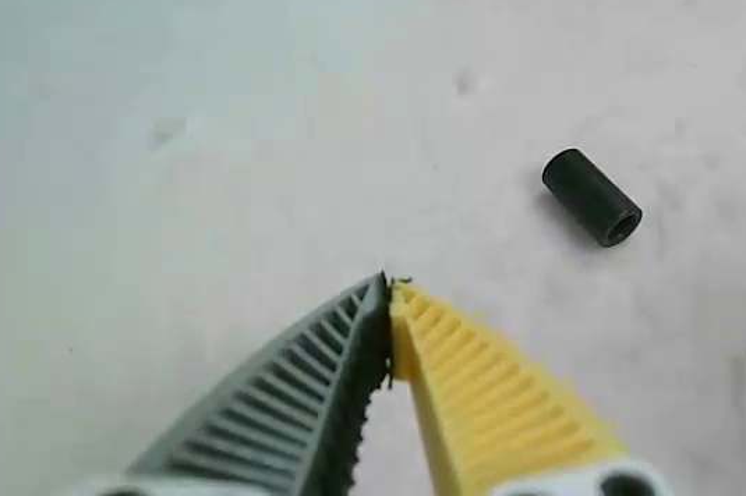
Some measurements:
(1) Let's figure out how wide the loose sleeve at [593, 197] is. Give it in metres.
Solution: 0.018 m
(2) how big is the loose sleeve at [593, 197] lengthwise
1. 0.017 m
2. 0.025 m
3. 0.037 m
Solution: 3
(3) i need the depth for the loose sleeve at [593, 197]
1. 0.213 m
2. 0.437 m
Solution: 1
